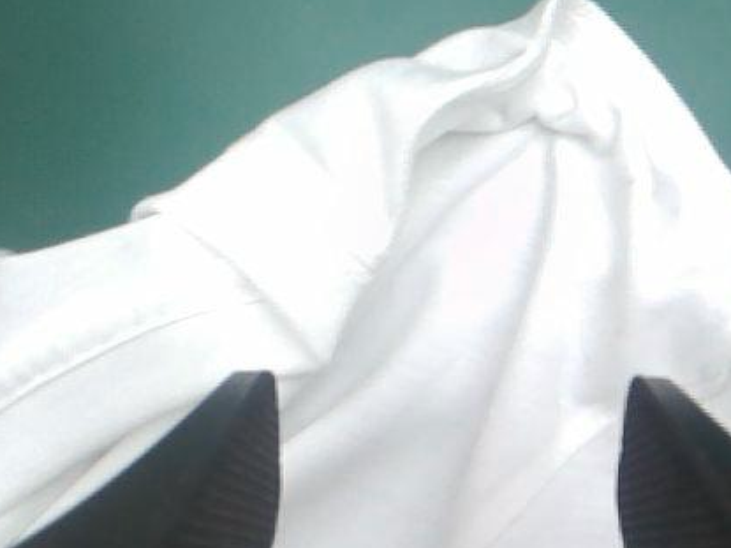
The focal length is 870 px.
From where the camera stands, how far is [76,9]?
8.90 inches

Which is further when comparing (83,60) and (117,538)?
(83,60)

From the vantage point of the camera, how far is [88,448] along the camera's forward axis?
0.222 meters

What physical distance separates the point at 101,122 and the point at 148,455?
0.492 ft

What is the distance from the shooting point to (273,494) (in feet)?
0.400

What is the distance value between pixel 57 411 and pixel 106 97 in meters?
0.079

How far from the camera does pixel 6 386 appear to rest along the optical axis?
0.730ft

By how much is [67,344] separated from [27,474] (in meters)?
0.032

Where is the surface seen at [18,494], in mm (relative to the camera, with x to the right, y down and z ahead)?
(-82, 52, 223)

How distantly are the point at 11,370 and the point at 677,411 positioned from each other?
0.170 metres

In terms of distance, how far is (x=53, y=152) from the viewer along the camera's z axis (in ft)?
0.752

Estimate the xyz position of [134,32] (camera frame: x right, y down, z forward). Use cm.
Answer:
(-6.0, -6.3, 22.9)

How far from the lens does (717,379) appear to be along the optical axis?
0.241 metres

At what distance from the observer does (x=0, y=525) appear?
0.737ft

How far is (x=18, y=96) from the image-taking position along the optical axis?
0.753 feet

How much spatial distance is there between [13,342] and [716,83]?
0.686 feet

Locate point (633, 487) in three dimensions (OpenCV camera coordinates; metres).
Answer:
(0.035, 0.028, 0.113)

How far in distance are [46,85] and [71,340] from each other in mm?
66

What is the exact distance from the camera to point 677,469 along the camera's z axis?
96 millimetres
